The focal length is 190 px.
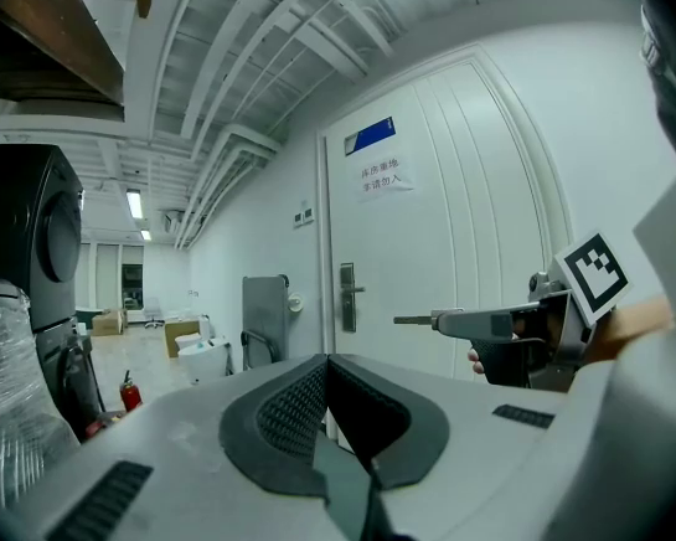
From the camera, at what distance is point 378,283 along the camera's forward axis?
2.646 ft

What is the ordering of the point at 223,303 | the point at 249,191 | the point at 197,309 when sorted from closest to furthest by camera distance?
1. the point at 249,191
2. the point at 223,303
3. the point at 197,309

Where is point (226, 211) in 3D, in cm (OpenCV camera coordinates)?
(-156.1, -82.8, 229.3)

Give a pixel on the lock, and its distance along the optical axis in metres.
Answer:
(347, 297), 0.897 metres

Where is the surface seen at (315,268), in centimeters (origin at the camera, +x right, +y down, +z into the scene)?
(-13.3, -1.1, 110.7)

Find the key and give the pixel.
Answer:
(414, 319)

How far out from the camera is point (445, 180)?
0.622 m

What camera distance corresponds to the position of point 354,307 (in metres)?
0.878

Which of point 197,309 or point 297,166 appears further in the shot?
point 197,309

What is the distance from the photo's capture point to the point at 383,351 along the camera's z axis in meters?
0.779

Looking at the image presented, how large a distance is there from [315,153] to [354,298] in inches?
38.27

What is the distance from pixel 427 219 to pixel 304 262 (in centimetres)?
76.3

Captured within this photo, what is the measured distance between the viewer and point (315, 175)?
1122mm

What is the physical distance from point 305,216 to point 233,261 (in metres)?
1.327

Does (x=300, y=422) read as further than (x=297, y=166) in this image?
No

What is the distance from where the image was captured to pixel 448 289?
63.1cm

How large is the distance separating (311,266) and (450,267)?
2.487ft

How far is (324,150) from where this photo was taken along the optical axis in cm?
104.3

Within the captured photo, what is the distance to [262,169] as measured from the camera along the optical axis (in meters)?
1.639
